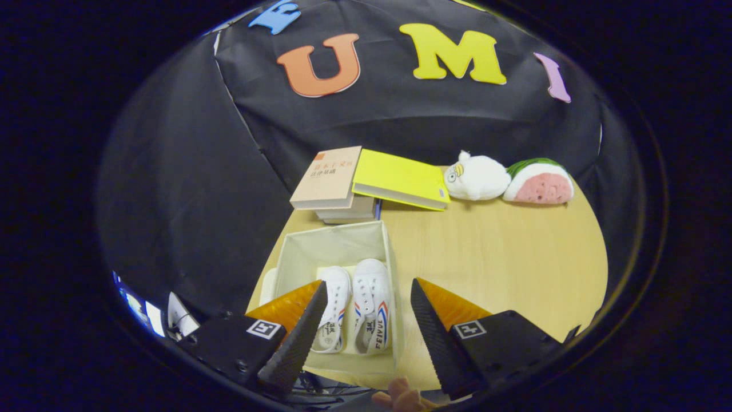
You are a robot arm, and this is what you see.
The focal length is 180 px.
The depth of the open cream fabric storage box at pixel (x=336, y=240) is 32.1cm.
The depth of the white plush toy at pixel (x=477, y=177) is 41.4cm.
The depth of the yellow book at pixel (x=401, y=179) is 46.8cm.
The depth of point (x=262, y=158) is 71.1cm.
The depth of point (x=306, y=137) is 64.3cm.
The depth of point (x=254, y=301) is 37.1cm.
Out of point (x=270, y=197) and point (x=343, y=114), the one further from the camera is point (x=270, y=197).
